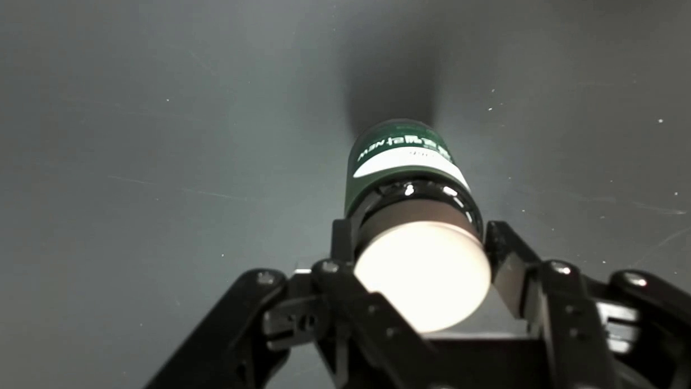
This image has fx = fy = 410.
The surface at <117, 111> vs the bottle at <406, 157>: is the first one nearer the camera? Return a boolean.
False
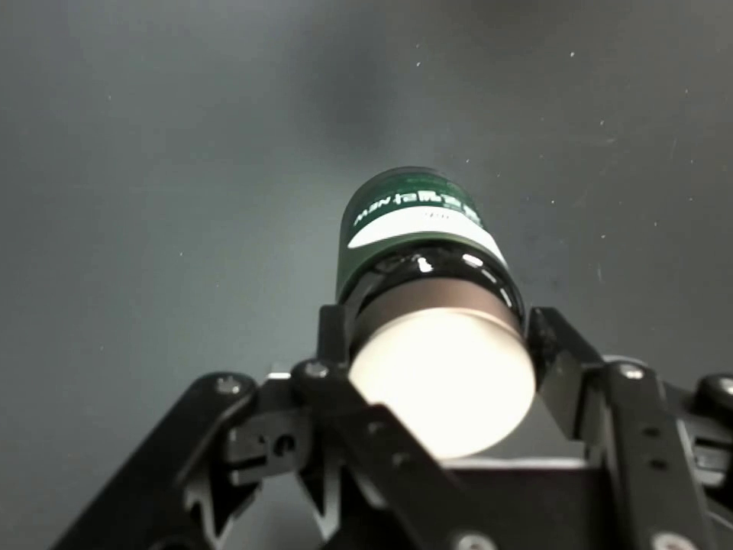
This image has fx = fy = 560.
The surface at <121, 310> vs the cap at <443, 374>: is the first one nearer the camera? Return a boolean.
False
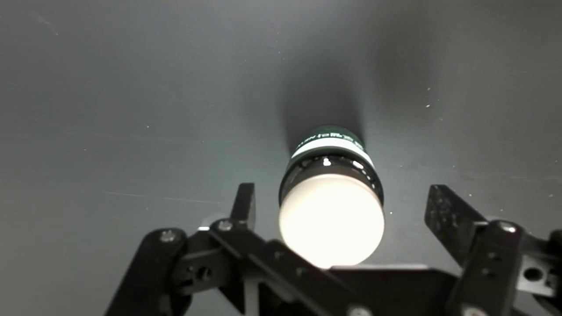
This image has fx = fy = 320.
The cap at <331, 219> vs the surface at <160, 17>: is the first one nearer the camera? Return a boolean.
True
